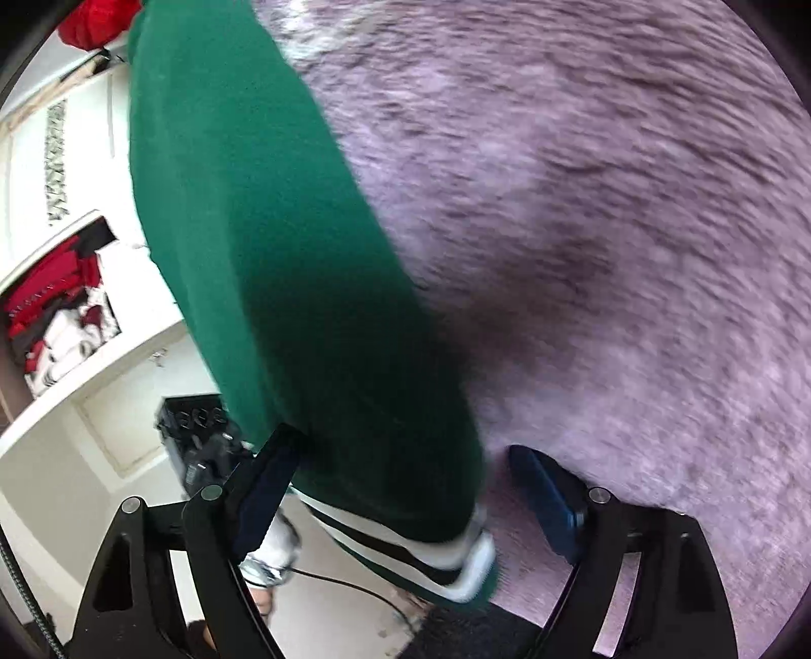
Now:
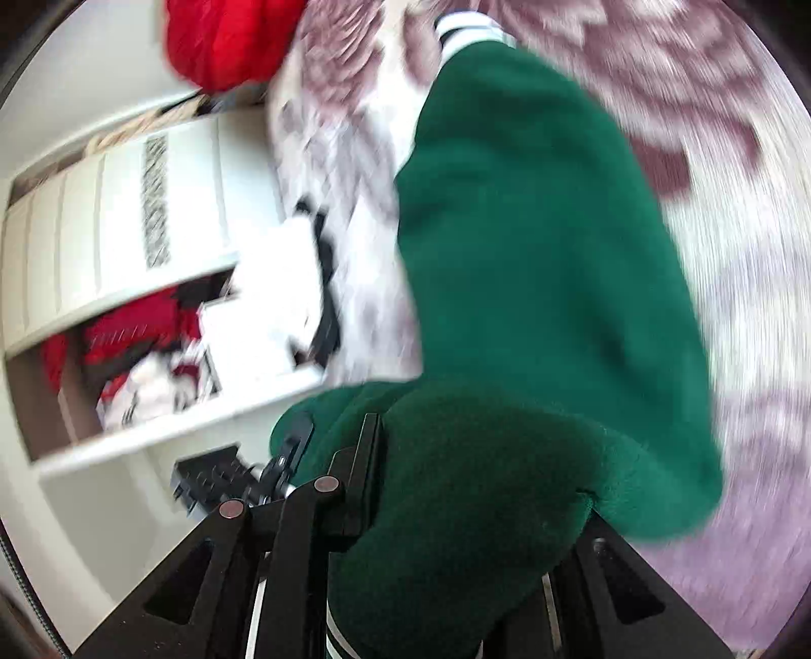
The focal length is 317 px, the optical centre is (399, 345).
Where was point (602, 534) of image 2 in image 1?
on the gripper
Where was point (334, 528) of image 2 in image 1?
on the gripper
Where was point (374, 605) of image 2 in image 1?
on the gripper
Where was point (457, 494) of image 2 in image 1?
on the gripper
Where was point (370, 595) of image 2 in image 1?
on the gripper
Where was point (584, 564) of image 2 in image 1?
on the gripper
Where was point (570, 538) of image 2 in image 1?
on the gripper
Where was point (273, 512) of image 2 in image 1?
on the gripper
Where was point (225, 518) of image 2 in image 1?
on the gripper
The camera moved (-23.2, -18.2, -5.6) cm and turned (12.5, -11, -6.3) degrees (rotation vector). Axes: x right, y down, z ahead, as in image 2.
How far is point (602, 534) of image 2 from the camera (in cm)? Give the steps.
Same point in image 1: it moves with the camera, so can't triangulate
Estimated depth ≈ 5.5 cm
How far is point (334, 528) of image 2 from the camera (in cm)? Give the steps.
Same point in image 1: it moves with the camera, so can't triangulate
Estimated depth ≈ 6.8 cm
